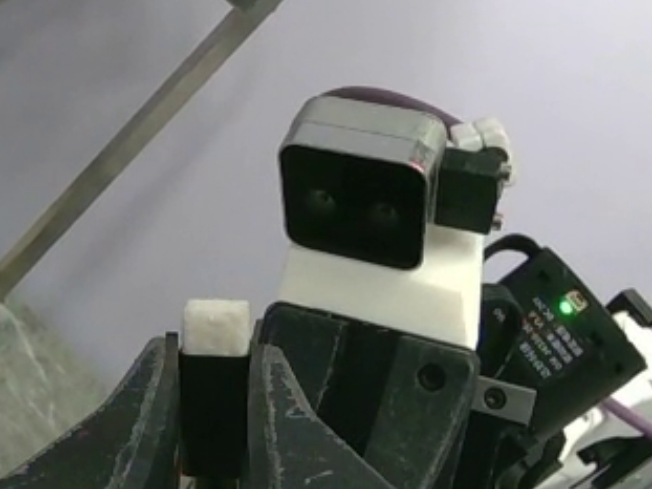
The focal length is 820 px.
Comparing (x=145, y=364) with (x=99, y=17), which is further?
(x=99, y=17)

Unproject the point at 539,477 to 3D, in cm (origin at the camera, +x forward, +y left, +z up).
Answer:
(35.8, -9.1, -10.0)

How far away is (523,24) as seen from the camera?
2.377 ft

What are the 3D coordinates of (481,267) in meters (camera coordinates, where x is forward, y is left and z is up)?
(0.242, -0.044, -0.007)

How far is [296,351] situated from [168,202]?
1.873 feet

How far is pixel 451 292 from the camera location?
234 millimetres

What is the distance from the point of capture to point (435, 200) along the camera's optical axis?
23.0 centimetres

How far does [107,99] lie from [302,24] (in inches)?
7.49

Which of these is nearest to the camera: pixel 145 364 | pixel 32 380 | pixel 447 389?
pixel 145 364

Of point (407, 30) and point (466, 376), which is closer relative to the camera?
point (466, 376)

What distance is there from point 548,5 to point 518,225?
192mm

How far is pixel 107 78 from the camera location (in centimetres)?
74.0

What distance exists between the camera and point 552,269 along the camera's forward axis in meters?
0.294

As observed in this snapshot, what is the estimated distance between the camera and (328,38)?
2.391 ft

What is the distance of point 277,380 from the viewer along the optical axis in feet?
0.391

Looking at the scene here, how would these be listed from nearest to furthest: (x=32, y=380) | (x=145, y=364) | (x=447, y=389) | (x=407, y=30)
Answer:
(x=145, y=364), (x=447, y=389), (x=32, y=380), (x=407, y=30)

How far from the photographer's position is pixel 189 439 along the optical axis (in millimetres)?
138

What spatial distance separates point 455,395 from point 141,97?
597 mm

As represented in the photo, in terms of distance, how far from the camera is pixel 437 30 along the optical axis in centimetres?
72.7

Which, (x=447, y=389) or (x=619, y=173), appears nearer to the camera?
(x=447, y=389)

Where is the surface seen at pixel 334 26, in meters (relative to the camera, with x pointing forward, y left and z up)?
(0.727, -0.006, 0.191)

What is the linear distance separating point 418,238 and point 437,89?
533 mm

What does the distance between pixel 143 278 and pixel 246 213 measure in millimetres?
120
